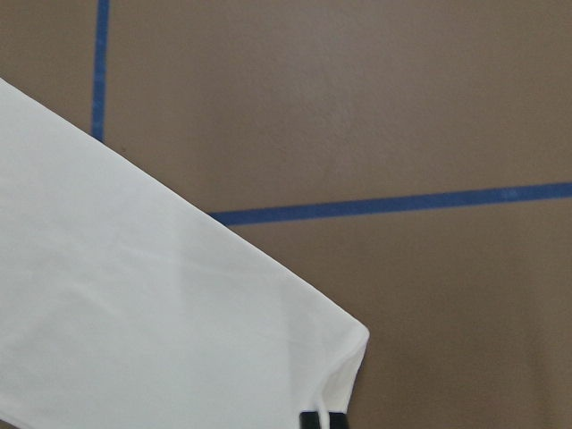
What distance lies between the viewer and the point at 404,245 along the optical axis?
0.27m

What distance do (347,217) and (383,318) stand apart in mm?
68

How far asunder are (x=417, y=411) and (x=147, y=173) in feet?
0.77

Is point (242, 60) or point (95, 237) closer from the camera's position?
point (95, 237)

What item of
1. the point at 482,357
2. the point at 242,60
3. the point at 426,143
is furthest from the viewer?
the point at 242,60

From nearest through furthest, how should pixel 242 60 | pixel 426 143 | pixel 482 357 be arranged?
1. pixel 482 357
2. pixel 426 143
3. pixel 242 60

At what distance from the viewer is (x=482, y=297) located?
255 mm

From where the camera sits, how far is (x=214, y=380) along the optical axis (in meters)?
0.26

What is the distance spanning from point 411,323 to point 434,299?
0.069 ft

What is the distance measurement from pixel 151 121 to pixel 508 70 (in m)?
0.26

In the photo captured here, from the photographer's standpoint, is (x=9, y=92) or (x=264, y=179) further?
(x=9, y=92)

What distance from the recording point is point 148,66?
0.31 m

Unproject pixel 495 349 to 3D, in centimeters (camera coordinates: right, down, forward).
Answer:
(12.5, 8.2, 24.8)

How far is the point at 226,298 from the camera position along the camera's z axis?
26.7cm

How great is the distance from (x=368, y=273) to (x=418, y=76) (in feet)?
0.47

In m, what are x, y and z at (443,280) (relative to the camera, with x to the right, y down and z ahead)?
(0.098, 0.042, 0.259)

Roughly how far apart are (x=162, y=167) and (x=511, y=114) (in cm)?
24.3

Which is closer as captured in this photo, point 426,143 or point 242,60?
point 426,143

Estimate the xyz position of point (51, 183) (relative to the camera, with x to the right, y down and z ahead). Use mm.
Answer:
(-169, -21, 296)

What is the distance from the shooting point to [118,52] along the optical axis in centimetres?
31.9

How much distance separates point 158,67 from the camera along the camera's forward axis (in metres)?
0.31

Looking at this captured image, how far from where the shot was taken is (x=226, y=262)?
27.2cm

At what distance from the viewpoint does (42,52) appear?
32.6cm
